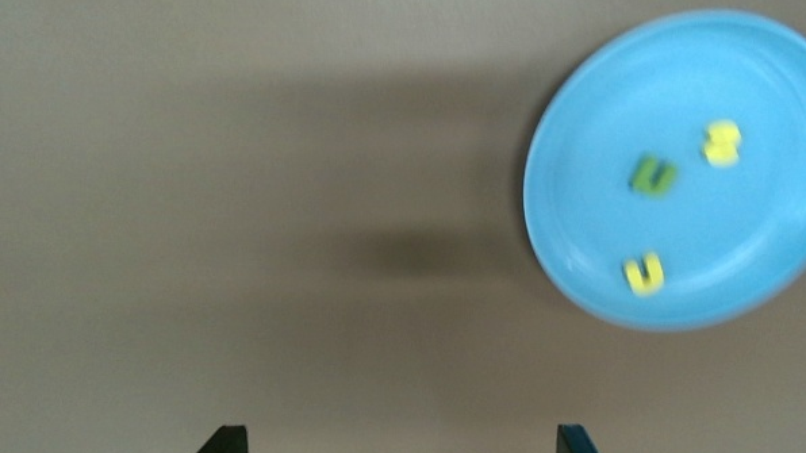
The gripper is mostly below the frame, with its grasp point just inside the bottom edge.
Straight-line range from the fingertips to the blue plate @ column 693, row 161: 26cm.
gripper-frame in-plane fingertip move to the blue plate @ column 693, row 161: Right: 17cm; up: 10cm.
